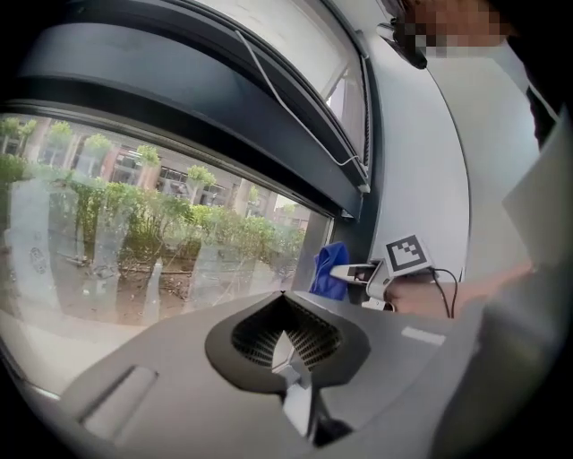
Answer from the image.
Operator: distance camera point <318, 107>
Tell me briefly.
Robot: The camera sees point <318, 107> at a depth of 5.4 in.
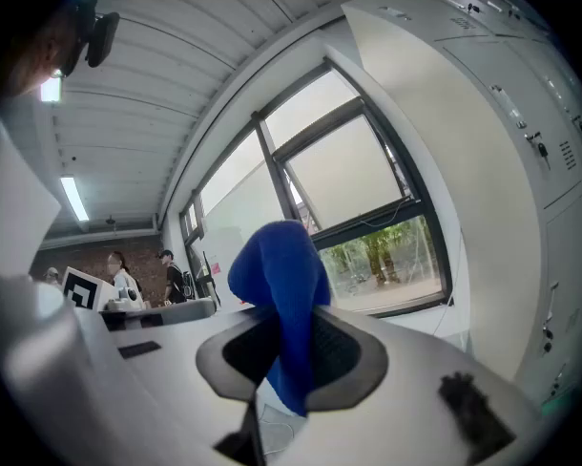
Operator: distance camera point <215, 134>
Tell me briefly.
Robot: The camera sees point <215, 134> at a depth of 55.2 in.
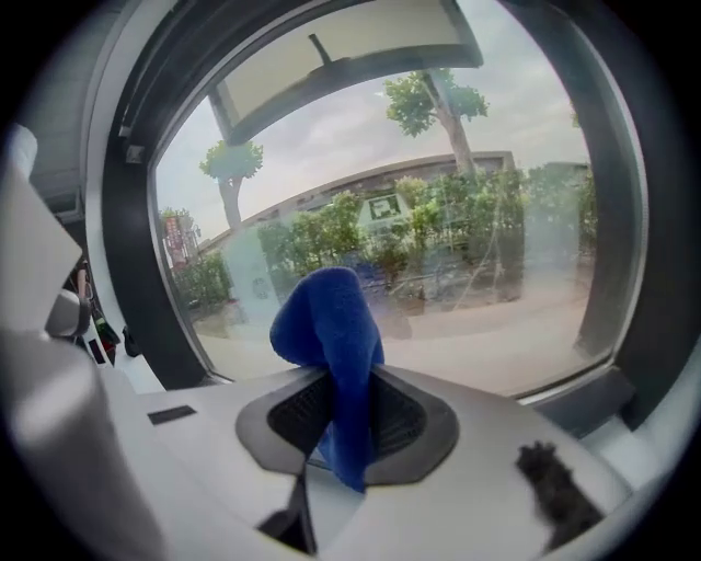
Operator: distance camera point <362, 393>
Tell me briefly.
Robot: The camera sees point <362, 393> at a depth of 3.3 in.
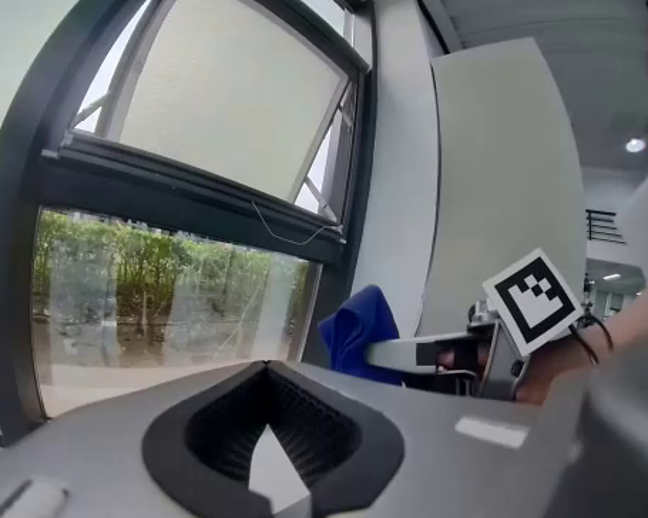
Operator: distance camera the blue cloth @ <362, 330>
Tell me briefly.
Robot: The camera sees the blue cloth @ <362, 330> at a depth of 8.0 in.
